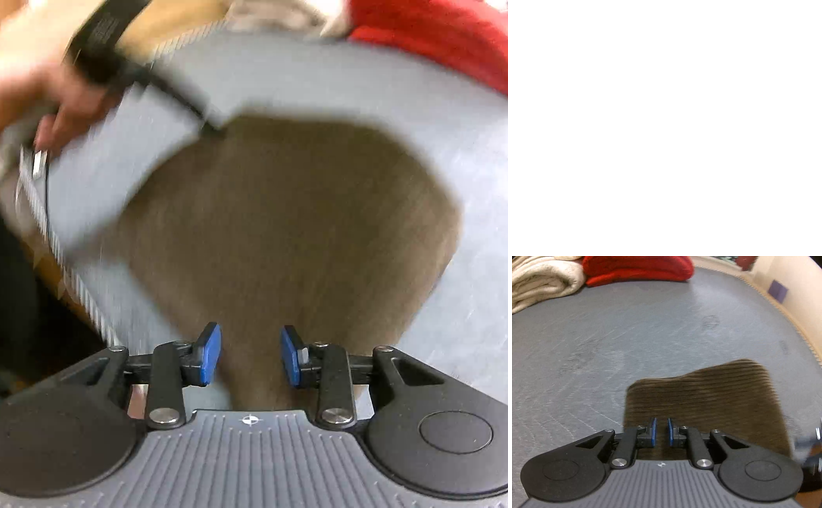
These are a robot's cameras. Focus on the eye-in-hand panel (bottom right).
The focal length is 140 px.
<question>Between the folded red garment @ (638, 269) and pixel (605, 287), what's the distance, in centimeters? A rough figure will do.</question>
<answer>around 19 cm</answer>
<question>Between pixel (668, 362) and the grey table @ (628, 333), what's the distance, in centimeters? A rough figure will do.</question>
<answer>around 14 cm</answer>
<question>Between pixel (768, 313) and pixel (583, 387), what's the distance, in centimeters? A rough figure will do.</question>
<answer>around 92 cm</answer>
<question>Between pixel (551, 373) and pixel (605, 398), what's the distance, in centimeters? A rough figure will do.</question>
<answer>around 17 cm</answer>
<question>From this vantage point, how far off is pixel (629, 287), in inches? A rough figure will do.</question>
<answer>around 22 in</answer>
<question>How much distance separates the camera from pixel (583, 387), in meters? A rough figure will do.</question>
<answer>around 0.25 m</answer>
